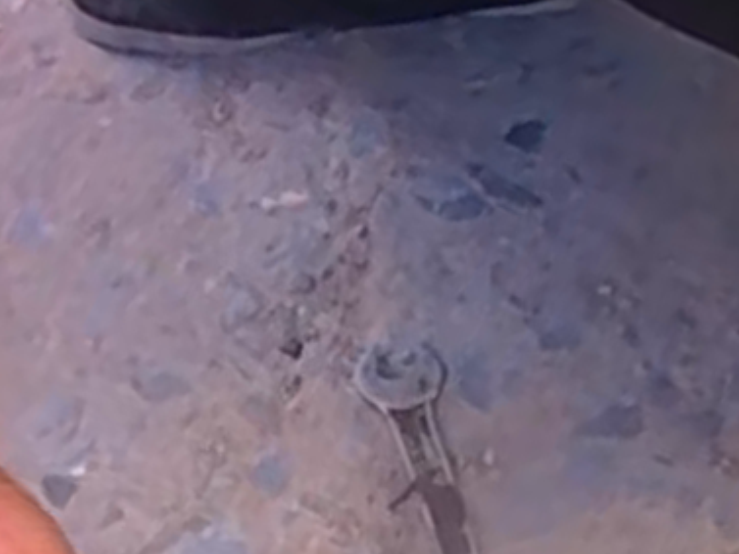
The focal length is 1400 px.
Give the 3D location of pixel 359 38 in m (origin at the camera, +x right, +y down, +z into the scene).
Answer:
(-0.005, -0.114, 0.666)

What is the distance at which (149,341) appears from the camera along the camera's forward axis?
0.590m

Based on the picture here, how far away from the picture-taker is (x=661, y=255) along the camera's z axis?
0.601m

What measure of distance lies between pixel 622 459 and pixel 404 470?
0.283ft

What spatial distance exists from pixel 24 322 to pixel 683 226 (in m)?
0.286

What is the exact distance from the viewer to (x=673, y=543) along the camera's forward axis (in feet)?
1.761

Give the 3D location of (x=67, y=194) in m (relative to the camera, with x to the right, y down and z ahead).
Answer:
(-0.136, -0.037, 0.629)

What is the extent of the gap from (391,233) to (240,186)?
0.238 ft

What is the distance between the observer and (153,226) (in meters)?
0.618

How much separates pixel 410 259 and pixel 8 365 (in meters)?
0.177

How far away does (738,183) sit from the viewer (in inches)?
24.18

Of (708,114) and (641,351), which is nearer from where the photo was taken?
(641,351)

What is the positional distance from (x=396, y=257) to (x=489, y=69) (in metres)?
0.110

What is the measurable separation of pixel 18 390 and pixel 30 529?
24.0cm

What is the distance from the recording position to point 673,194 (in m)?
0.615

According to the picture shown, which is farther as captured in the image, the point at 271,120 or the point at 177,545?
the point at 271,120

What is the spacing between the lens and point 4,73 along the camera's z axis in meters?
0.662

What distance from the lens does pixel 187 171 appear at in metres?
0.632

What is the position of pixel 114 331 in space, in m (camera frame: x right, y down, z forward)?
(-0.108, 0.023, 0.593)

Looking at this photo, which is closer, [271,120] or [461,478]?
[461,478]

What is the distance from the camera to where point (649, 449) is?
1.826 feet
